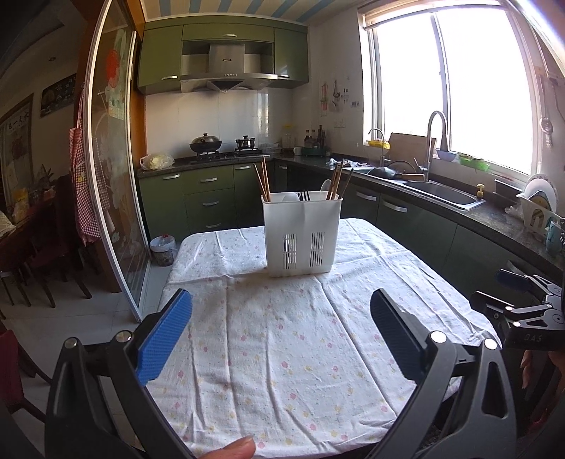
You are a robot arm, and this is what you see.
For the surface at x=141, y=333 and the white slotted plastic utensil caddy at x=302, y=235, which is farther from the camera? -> the white slotted plastic utensil caddy at x=302, y=235
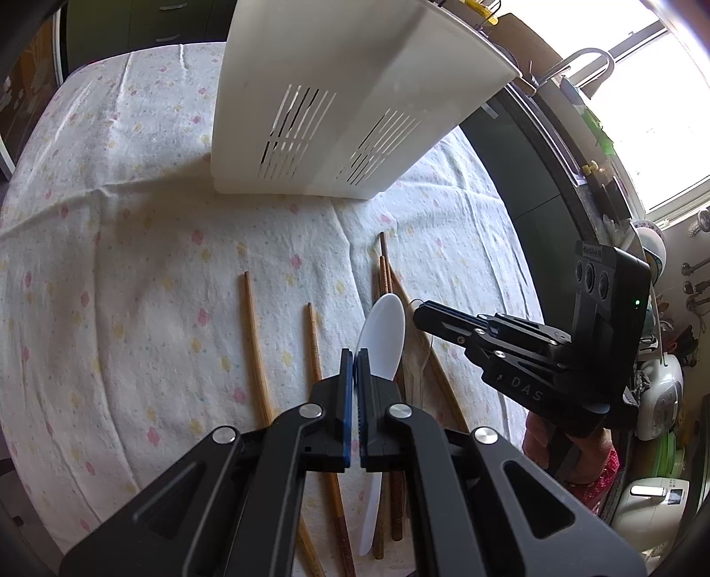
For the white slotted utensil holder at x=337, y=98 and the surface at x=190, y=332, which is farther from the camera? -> the surface at x=190, y=332
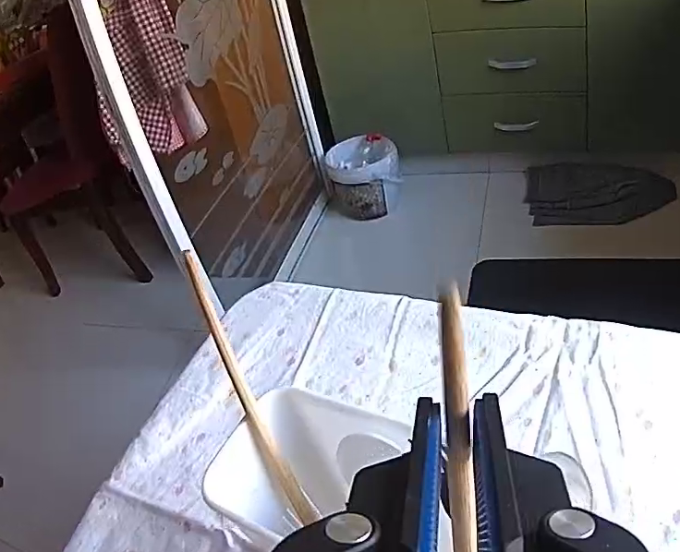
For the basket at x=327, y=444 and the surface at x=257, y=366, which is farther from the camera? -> the surface at x=257, y=366
